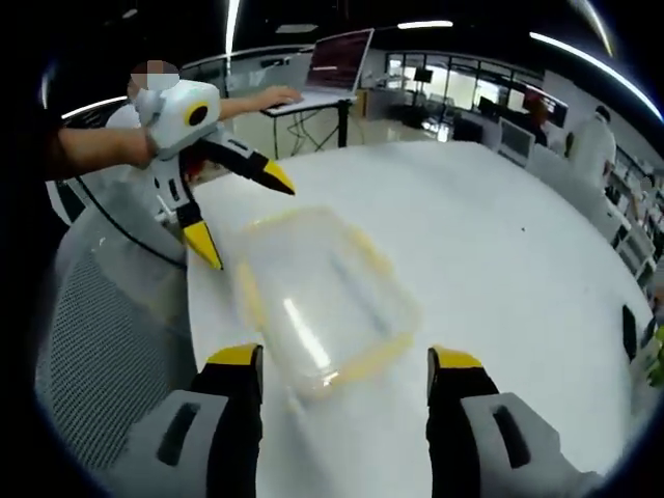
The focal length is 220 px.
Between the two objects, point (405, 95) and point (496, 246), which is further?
point (405, 95)

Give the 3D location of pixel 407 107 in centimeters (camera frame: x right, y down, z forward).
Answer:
(148.0, -325.2, 398.8)

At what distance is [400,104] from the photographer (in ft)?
13.030

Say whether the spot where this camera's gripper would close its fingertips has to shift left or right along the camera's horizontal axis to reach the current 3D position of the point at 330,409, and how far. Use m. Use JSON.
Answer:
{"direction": "left", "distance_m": 0.020}

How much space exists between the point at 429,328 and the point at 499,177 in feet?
1.987

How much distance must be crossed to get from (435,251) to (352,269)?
124 millimetres

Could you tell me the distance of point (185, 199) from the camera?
0.526ft

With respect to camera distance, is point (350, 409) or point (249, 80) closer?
point (350, 409)

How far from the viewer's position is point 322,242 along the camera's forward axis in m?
0.301

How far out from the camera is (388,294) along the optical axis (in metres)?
0.243

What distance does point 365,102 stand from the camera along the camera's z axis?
12.977ft

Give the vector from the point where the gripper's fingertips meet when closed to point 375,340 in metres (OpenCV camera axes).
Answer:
(0.022, 0.032, 0.075)

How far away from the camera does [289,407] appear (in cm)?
15.4

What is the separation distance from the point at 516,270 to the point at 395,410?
27.8 centimetres

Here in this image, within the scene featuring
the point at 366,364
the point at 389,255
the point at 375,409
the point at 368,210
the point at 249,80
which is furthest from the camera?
the point at 249,80

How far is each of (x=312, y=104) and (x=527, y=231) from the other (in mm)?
606

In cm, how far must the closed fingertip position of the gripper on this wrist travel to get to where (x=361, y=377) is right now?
7.6

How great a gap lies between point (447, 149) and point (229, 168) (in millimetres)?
735

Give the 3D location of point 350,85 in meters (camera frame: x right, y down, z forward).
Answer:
(0.026, -0.485, 0.504)

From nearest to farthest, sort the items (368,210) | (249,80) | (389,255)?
(389,255), (368,210), (249,80)

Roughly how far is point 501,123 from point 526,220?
6.624 feet

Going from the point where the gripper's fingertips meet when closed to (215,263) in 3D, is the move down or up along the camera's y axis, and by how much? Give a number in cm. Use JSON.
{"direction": "up", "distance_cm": 4.6}

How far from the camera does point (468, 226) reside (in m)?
0.337

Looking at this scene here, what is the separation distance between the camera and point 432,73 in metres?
2.969

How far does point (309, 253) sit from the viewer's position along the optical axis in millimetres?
285

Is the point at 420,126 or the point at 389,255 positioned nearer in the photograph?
the point at 389,255

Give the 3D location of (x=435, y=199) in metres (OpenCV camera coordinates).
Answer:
(0.184, -0.103, 0.394)
